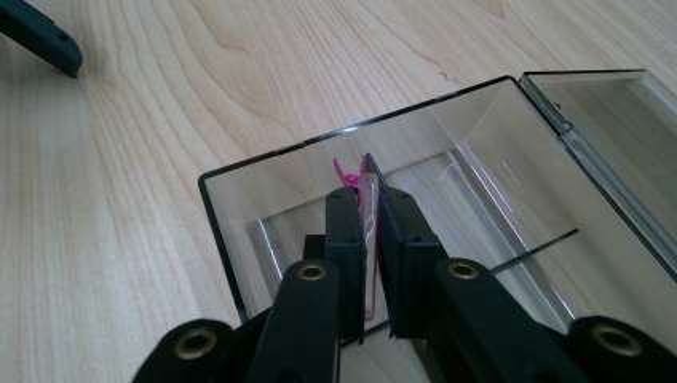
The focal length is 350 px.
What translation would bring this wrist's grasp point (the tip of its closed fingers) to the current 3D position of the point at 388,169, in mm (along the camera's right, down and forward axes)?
(15, -16, 49)

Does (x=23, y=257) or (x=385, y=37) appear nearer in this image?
(x=23, y=257)

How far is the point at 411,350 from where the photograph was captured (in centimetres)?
13.1

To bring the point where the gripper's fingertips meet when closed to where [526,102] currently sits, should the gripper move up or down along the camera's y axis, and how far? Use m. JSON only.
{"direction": "up", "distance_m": 0.042}

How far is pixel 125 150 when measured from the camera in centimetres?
16.2

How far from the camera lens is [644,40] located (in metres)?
0.225

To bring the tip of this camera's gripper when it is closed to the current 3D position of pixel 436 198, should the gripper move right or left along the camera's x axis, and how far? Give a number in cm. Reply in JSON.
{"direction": "right", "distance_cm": 3.7}

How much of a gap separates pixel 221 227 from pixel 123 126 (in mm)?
105

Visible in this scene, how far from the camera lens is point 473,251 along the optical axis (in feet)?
0.501

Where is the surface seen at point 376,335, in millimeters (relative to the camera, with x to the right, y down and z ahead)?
(15, 55, 132)

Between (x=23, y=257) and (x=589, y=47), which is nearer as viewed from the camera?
(x=23, y=257)

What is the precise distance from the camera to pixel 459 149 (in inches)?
6.74

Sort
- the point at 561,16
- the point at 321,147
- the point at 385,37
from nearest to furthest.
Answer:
the point at 321,147 < the point at 385,37 < the point at 561,16

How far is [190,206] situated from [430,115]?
108 mm

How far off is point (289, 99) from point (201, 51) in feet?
0.195

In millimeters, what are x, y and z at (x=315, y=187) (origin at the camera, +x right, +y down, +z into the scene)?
(-9, -2, 145)

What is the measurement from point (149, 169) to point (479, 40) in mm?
200

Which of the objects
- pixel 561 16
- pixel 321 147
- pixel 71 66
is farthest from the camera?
pixel 561 16

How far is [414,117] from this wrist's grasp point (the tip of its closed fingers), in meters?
0.043

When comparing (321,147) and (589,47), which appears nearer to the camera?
(321,147)

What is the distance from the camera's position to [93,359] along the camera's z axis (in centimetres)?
12.5

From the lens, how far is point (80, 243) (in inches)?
5.60

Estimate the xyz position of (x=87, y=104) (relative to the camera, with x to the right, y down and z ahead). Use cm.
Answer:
(-12.5, -4.3, 17.2)

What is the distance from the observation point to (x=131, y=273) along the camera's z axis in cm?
13.8

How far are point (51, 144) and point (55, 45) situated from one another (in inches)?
1.79

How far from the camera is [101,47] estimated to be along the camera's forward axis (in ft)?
0.618

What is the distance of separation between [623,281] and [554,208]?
0.124 ft
